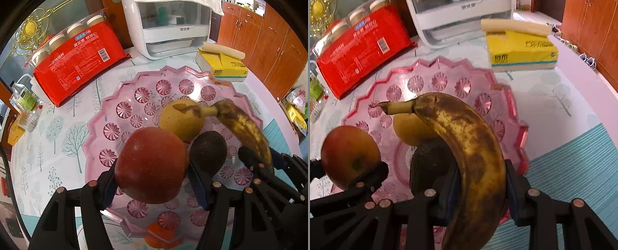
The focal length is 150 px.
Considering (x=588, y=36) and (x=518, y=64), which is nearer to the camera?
(x=518, y=64)

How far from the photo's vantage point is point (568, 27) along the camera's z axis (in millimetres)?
1284

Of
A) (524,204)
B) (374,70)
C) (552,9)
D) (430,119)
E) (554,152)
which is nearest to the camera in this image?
(524,204)

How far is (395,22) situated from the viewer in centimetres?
32.5

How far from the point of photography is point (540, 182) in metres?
0.167

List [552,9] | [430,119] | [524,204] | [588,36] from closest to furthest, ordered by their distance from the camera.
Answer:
[524,204]
[430,119]
[588,36]
[552,9]

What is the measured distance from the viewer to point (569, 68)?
0.829 feet

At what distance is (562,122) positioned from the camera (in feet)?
0.658

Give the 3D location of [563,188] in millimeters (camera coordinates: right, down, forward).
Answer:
(126, 83, 155)

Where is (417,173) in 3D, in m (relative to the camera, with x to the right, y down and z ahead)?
(-0.052, 0.052, 0.154)

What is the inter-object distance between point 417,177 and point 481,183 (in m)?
0.091

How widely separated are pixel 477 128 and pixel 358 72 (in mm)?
410

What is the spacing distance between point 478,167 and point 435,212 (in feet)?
0.129

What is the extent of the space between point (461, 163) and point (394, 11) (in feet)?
1.508

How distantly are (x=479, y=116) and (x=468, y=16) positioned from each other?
0.293m

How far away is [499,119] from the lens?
16.7 centimetres

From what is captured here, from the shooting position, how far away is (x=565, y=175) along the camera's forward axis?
0.162 m

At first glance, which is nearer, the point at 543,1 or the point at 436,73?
the point at 436,73

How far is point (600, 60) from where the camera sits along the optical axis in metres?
1.039

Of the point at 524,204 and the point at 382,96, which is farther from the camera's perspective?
the point at 382,96

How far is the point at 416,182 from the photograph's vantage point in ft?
0.498

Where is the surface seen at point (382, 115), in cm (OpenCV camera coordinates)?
(-14.1, -1.5, 23.7)
